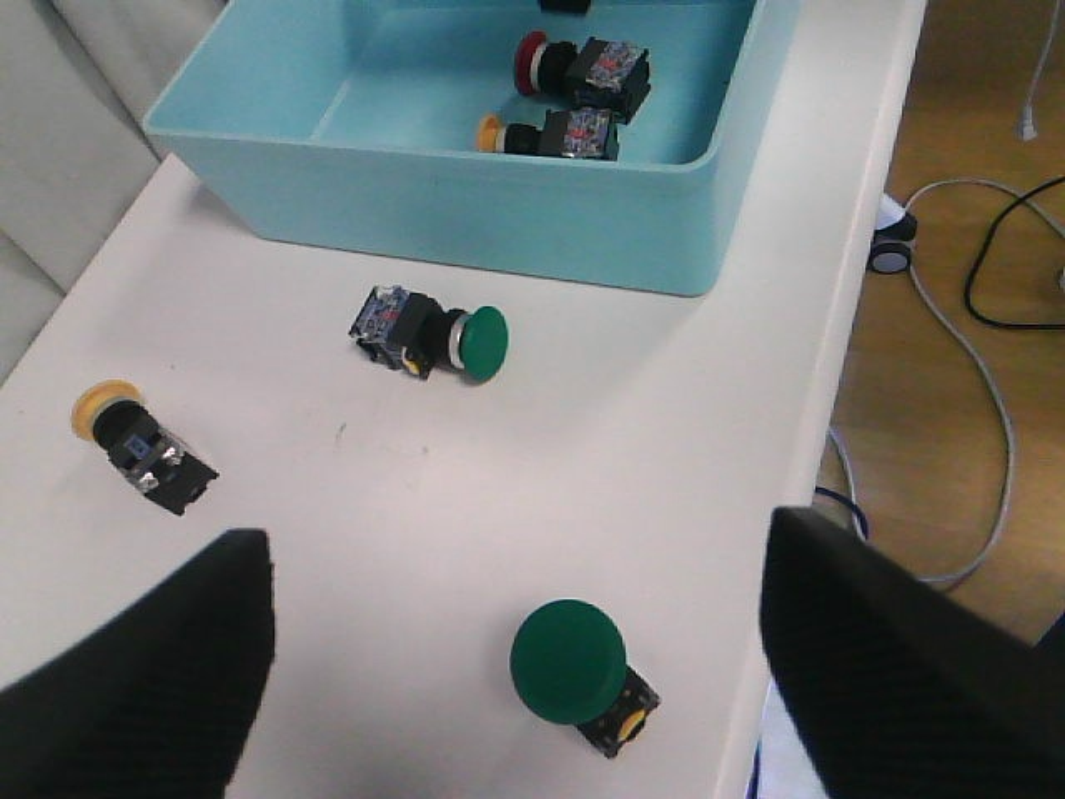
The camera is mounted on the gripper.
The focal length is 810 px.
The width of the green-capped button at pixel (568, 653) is 1.4 inches.
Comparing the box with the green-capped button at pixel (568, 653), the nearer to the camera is the green-capped button.
